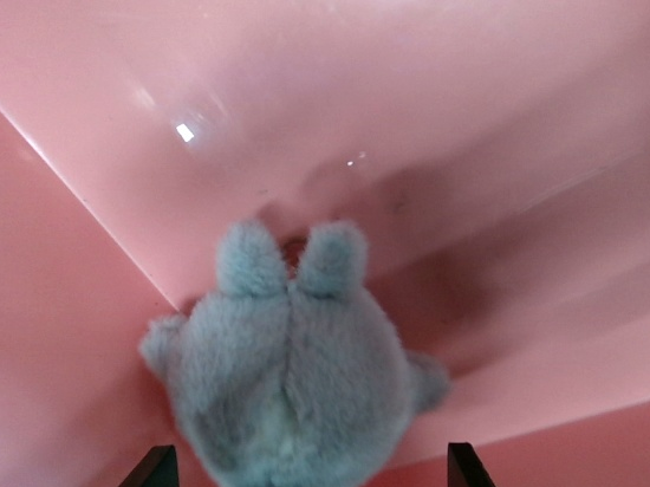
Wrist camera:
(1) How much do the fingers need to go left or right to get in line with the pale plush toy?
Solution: Left 0.3 cm.
